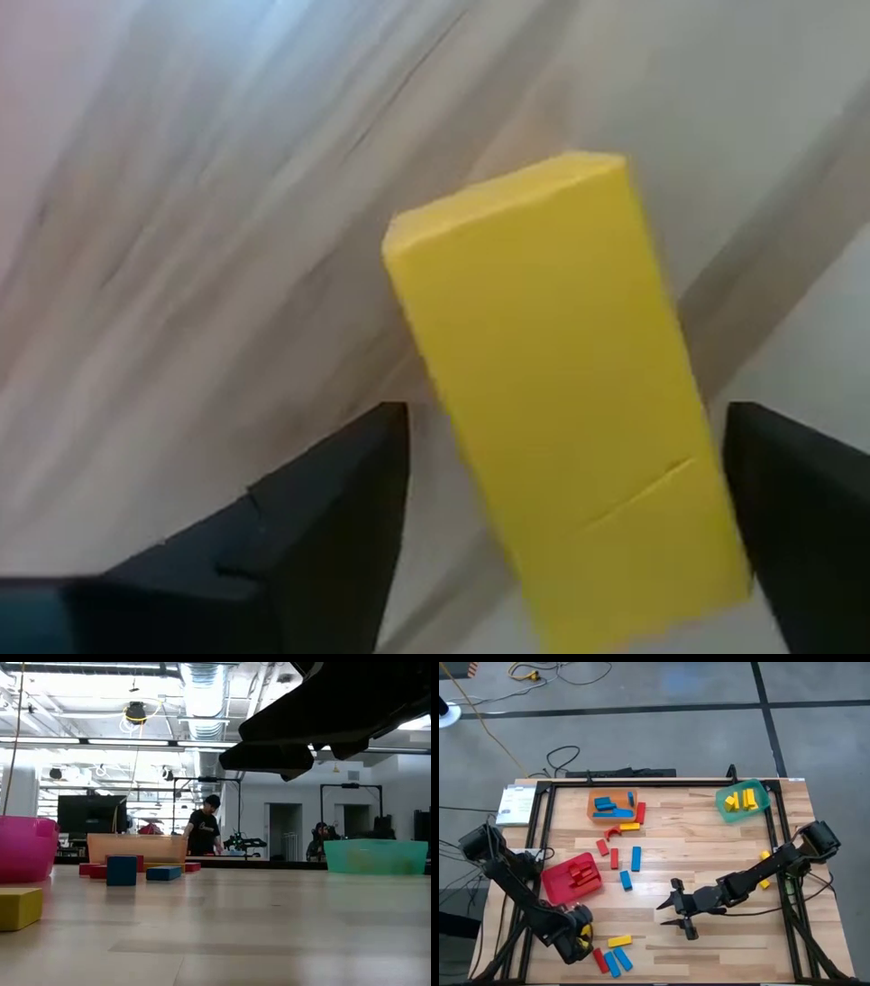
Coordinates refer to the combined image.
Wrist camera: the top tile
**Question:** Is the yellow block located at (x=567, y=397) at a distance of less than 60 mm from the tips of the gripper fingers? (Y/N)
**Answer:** Y

